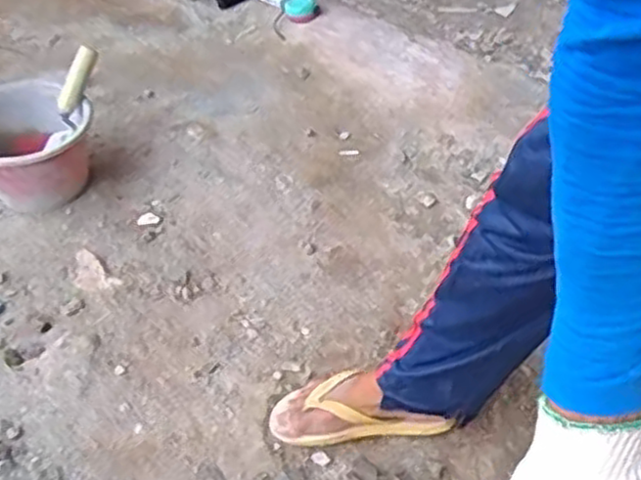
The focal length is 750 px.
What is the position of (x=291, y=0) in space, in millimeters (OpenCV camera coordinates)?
(-71, -589, 1874)

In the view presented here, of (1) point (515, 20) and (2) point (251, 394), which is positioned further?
(1) point (515, 20)

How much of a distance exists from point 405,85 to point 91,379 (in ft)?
2.755

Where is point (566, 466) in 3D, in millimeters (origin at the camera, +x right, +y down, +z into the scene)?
(151, 140, 452)

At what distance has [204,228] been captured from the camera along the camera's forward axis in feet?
4.438

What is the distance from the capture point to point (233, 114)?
154.6cm

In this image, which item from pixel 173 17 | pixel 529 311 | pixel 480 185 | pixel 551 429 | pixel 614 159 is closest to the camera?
pixel 614 159

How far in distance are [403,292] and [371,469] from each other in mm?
301

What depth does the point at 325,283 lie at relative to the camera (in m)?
1.203

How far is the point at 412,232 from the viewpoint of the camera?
1.270 meters

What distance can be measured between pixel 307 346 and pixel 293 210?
1.050 ft

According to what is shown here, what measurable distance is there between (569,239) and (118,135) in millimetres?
1315

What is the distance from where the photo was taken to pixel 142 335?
116.3cm

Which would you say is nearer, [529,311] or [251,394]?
[529,311]

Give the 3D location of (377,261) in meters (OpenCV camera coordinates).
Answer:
(0.093, 0.035, 1.229)

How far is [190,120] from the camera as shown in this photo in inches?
61.51

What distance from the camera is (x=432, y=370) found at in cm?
87.8

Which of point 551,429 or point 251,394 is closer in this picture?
point 551,429

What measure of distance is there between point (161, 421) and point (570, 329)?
0.754 meters

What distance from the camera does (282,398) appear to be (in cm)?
103.8

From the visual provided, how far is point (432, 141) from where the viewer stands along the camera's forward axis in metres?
1.415

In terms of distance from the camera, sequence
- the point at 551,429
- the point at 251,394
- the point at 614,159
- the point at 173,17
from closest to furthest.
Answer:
1. the point at 614,159
2. the point at 551,429
3. the point at 251,394
4. the point at 173,17

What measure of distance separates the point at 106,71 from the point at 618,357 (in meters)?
1.497
